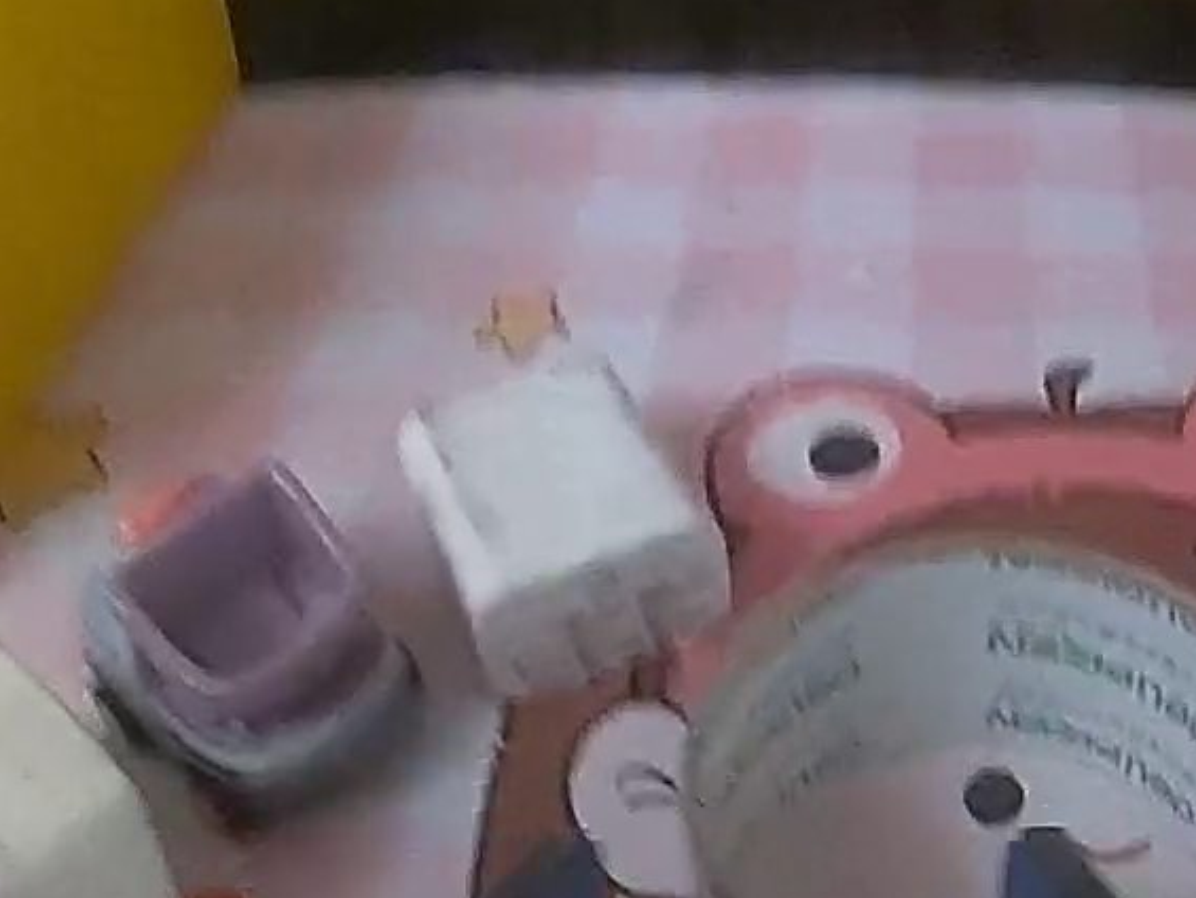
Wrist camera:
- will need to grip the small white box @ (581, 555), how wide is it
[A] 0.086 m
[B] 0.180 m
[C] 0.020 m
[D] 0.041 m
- D
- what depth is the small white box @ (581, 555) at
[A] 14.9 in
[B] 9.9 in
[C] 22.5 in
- B
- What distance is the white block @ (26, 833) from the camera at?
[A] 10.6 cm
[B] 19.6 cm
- B
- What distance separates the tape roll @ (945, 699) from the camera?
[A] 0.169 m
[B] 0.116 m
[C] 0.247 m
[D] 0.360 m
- C
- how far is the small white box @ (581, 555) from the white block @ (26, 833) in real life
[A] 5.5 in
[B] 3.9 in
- B
